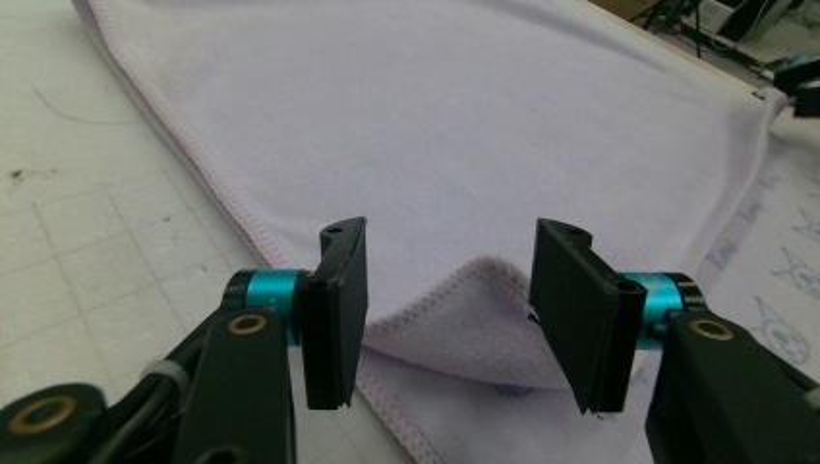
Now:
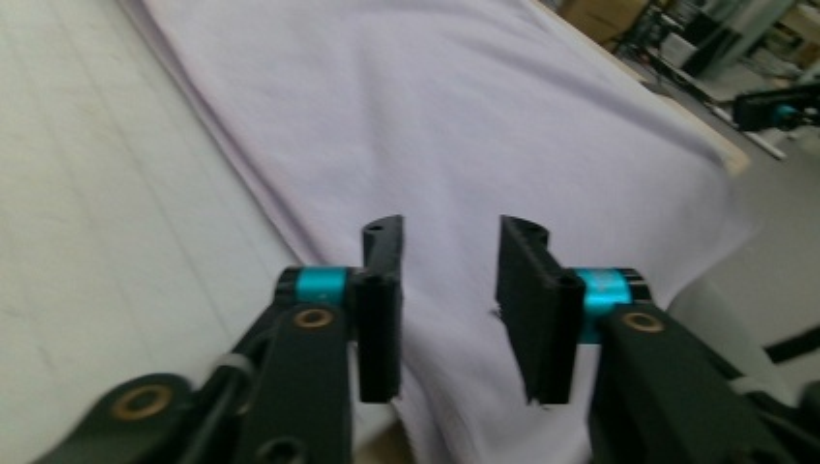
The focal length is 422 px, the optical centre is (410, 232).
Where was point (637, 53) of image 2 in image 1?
[667, 24]
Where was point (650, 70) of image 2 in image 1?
[687, 41]
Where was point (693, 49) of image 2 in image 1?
[729, 10]
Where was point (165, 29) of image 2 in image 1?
[249, 192]
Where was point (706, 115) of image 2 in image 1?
[754, 79]
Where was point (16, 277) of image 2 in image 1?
out of view
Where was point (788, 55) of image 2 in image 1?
out of view
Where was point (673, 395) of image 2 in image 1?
on the gripper
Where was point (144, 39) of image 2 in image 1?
[228, 219]
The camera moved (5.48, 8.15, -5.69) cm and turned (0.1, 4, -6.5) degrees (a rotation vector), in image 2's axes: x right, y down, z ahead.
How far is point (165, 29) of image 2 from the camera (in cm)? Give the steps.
Match in image 1: (249, 192)
Lens distortion: small
With the camera's turn undone = (249, 192) rotated by (-0.1, -4, 6.5) degrees = (220, 171)
Disparity in y = 171 - 29 = 142 px
Pixels from centre = 171 - 232 = -61 px
Depth = (focal length · move down - pixels from centre · move ahead) / disparity = (422 · 8.15 - (-61) · (-5.69)) / 142 = (3439.3 - 347.09) / 142 = 3092.21 / 142 = 21.8 cm
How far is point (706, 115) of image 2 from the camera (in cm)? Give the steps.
Match in image 1: (754, 79)
Lens distortion: small
With the camera's turn undone = (754, 79) rotated by (-0.1, -4, 6.5) degrees = (721, 124)
Disparity in x = 721 - 706 = 15 px
Pixels from centre = 721 - 410 = 311 px
Depth = (focal length · move right - pixels from centre · move ahead) / disparity = (422 · 5.48 - 311 · (-5.69)) / 15 = (2312.56 - (-1769.59)) / 15 = 4082.15 / 15 = 272.1 cm
